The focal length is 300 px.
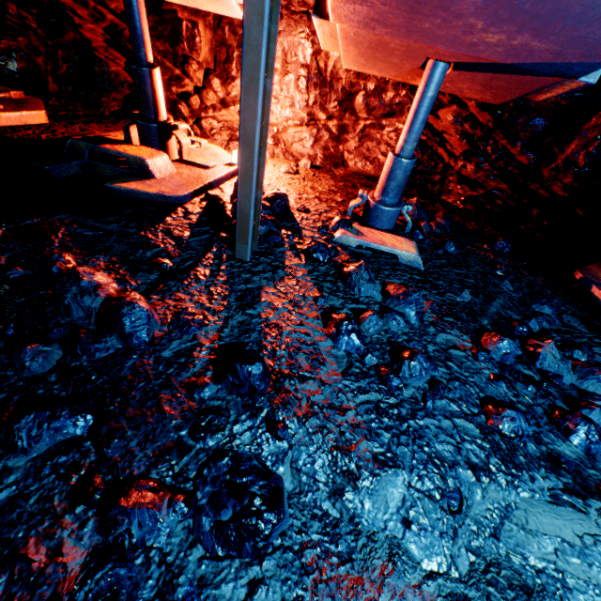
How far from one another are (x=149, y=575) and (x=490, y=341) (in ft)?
7.20

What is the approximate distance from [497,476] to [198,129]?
5542 mm

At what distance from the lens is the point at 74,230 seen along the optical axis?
210 cm

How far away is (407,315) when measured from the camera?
2113mm

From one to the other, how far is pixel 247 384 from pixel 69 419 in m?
0.70

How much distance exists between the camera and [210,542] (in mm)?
1013

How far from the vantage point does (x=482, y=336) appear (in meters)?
2.19

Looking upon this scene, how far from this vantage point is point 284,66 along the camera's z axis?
4320 mm

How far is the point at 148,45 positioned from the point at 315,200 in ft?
6.89

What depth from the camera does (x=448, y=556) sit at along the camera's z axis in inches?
45.7

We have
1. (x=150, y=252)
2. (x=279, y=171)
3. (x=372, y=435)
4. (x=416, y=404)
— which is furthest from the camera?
(x=279, y=171)

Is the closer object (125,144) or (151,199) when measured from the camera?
(151,199)

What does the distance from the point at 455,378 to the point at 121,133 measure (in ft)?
14.9

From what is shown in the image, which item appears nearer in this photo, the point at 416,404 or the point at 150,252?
the point at 416,404

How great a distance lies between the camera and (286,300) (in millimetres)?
1982

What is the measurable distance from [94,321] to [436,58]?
9.52 feet

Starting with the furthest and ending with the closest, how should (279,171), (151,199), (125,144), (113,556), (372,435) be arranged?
(279,171) → (125,144) → (151,199) → (372,435) → (113,556)

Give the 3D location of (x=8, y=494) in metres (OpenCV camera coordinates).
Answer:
(-0.98, 0.65, 1.01)

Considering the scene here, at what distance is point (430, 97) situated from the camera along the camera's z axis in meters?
2.43

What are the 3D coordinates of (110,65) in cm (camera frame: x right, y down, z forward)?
(-316, -391, 500)

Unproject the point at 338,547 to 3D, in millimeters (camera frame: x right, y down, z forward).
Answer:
(139, 904, 1102)

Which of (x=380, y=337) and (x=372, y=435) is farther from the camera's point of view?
(x=380, y=337)

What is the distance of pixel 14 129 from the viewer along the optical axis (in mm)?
3449
